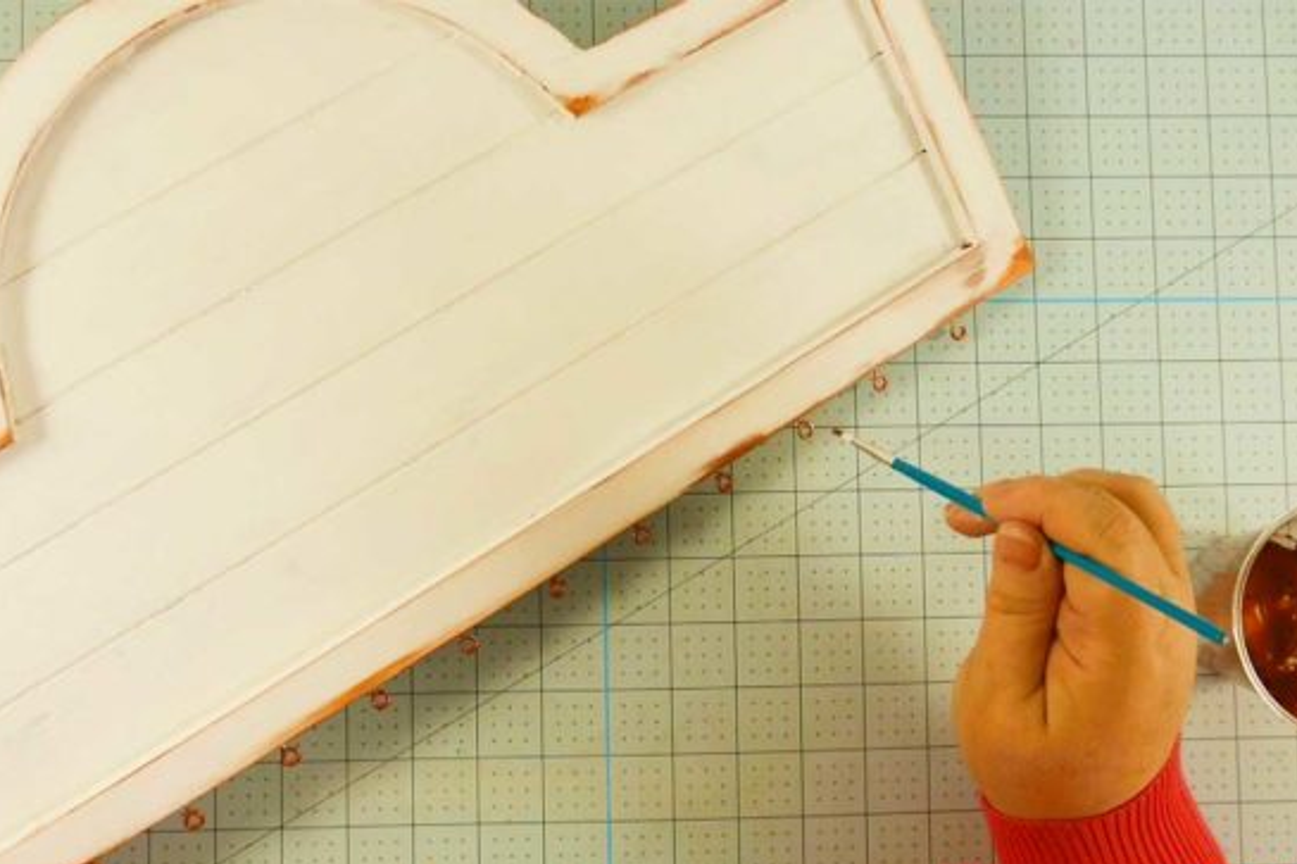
> how long is the thing, the paint brush
16.5 centimeters
